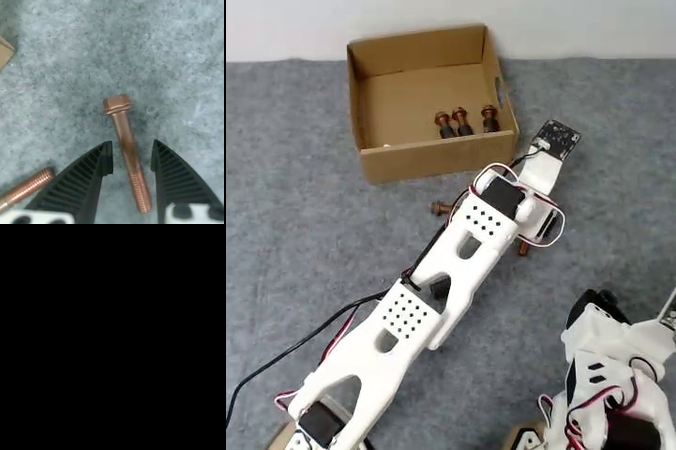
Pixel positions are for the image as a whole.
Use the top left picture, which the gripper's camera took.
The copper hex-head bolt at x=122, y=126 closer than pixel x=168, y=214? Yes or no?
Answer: No
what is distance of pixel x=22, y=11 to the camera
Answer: 144 mm
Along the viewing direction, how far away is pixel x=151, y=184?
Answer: 138 mm
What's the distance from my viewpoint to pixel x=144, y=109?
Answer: 139 mm
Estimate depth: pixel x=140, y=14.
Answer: 141 mm
